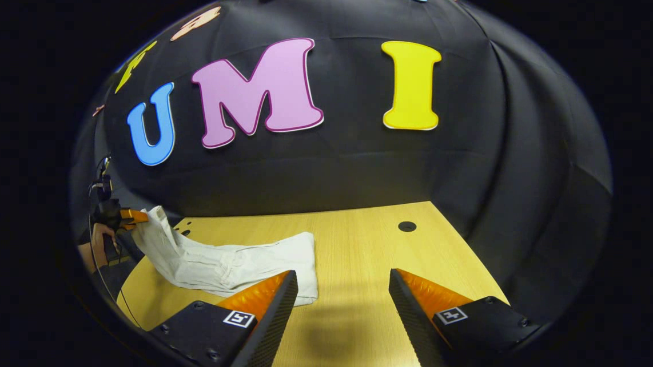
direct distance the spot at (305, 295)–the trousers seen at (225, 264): 0.283 meters
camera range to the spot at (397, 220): 0.529 meters
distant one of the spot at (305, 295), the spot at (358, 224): the spot at (358, 224)
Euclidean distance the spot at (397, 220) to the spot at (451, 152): 0.306 meters
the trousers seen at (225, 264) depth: 0.433 meters
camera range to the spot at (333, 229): 0.544 meters
